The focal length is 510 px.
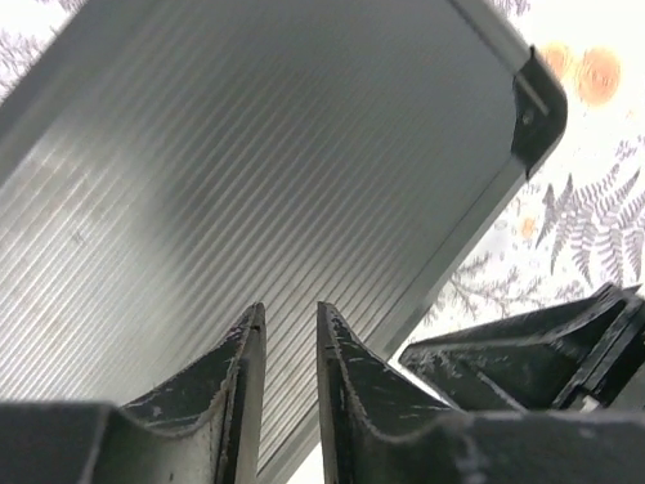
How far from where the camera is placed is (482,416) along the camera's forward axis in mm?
35

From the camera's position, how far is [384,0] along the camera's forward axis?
0.731ft

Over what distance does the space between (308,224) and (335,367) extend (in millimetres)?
135

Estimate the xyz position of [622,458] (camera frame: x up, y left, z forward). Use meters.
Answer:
(-0.014, -0.019, 0.033)

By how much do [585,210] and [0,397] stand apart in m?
0.403

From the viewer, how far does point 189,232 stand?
213 millimetres

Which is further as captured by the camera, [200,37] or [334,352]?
[200,37]

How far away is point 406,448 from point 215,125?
186mm

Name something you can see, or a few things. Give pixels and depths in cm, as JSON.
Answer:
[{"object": "ribbed lid", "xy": [210, 135], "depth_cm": 20.9}]

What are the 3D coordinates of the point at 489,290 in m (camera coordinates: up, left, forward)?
(-0.036, -0.126, 0.387)

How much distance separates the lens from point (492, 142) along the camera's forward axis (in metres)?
0.251

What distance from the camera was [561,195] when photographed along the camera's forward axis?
39.2 cm

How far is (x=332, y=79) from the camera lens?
22.1cm

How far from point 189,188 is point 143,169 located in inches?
0.79

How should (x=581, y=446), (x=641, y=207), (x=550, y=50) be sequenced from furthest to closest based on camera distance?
(x=641, y=207) → (x=550, y=50) → (x=581, y=446)

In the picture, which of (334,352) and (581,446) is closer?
(581,446)

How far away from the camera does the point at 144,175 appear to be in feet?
0.668

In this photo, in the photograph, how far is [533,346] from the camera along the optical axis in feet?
0.812
